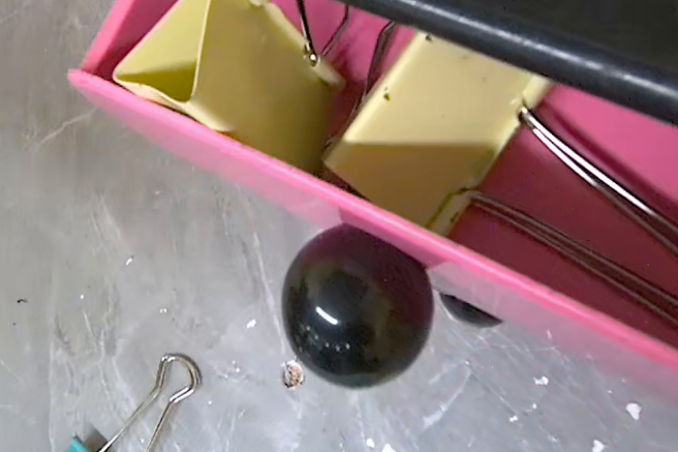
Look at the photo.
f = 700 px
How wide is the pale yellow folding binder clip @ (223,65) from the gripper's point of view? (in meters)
Roughly 0.028 metres
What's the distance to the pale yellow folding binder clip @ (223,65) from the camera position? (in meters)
Roughly 0.144 metres
